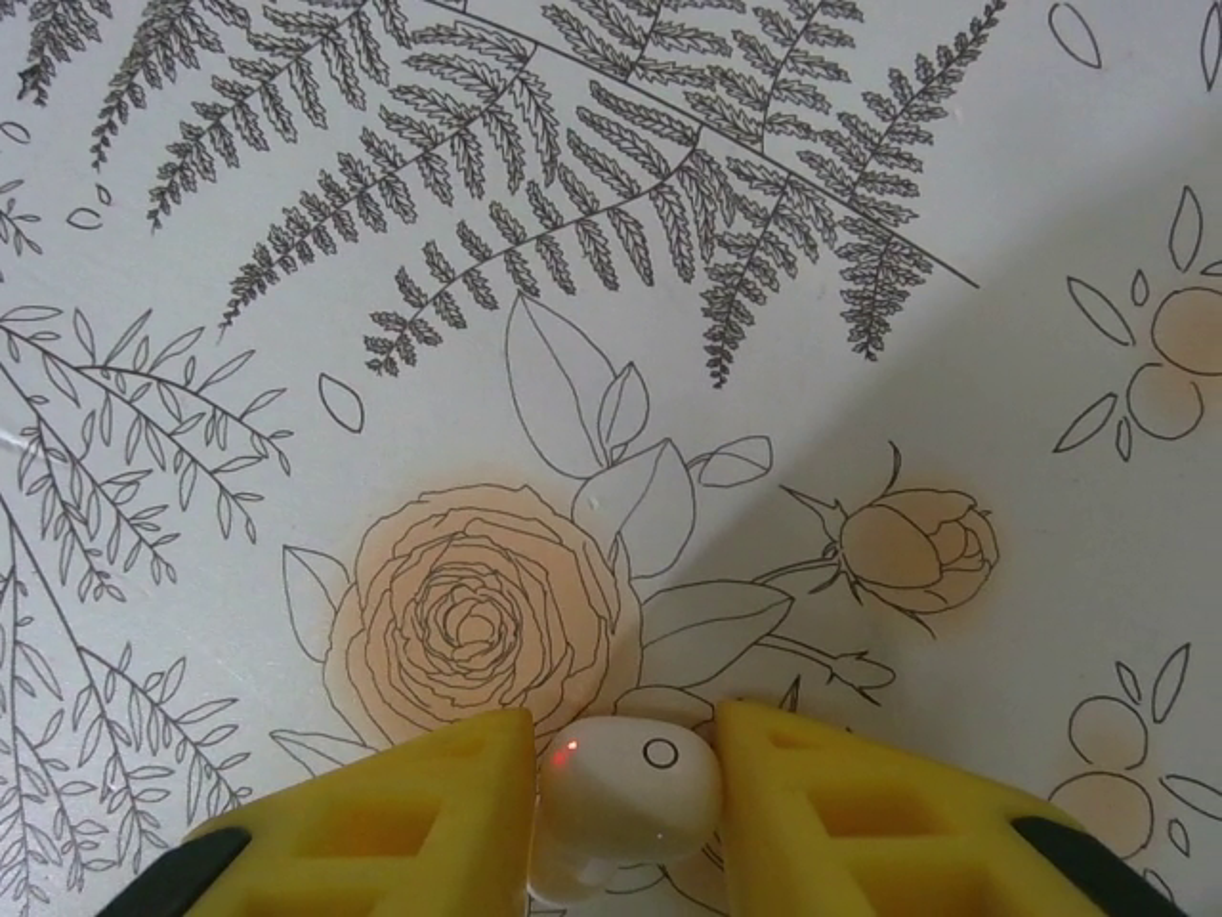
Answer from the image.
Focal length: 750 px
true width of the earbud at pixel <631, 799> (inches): 0.9
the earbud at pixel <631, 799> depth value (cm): 8.4
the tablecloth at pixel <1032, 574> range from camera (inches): 3.6
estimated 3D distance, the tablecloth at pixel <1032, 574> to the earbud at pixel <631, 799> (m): 0.057
